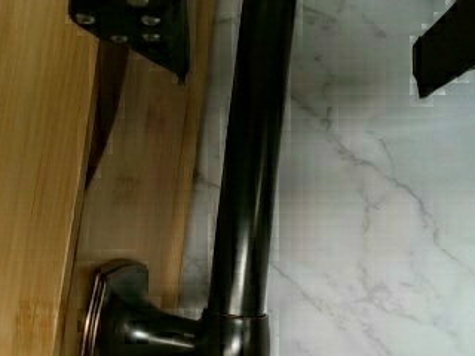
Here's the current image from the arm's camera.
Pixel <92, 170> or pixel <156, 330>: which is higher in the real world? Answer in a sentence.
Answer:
The one that's higher is pixel <92, 170>.
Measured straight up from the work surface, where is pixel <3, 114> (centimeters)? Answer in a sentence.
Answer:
Relative to the work surface, the height of pixel <3, 114> is 13.4cm.
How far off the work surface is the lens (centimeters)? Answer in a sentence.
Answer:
The camera is 26.1cm above the work surface.
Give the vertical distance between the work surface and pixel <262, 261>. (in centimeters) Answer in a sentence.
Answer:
Measured up from the work surface, pixel <262, 261> is at 8.7cm.
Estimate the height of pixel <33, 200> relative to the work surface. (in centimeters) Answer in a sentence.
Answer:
Relative to the work surface, the height of pixel <33, 200> is 13.4cm.
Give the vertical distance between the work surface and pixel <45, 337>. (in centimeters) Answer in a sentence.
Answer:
Relative to the work surface, the height of pixel <45, 337> is 13.3cm.
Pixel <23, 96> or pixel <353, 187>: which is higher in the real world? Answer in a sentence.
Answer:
The one that's higher is pixel <23, 96>.
